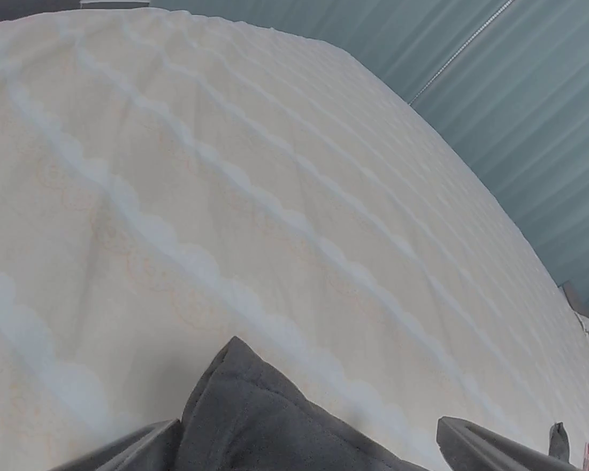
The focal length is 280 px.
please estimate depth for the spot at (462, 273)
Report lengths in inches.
It's roughly 11.9 in from the lens.

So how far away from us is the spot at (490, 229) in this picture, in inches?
Looks like 21.6 in.

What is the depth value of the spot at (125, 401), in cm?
It's 8.1 cm away.

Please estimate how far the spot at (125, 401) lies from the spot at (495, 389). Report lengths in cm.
It comes to 29.9 cm.

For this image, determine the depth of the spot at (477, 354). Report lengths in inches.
About 8.6 in from the camera.

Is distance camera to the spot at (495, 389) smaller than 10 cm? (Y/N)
N

